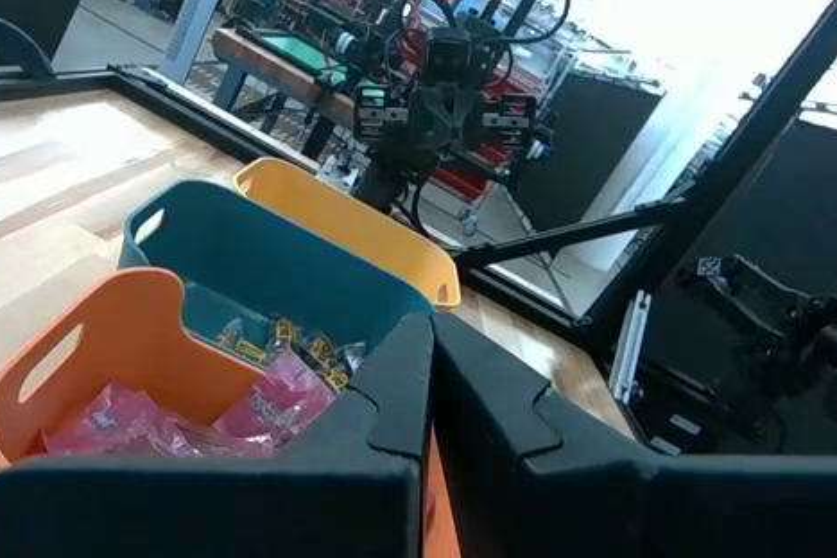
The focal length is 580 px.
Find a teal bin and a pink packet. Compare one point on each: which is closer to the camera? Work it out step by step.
Teal bin: at (260, 270), depth ~ 43.7 cm
Pink packet: at (289, 399), depth ~ 31.0 cm
Comparison: 31.0 < 43.7
Closer: pink packet
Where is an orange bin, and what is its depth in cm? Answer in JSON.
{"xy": [137, 350], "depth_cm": 28.4}
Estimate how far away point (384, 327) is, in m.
0.456
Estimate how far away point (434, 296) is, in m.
0.536
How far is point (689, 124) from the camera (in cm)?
391.4
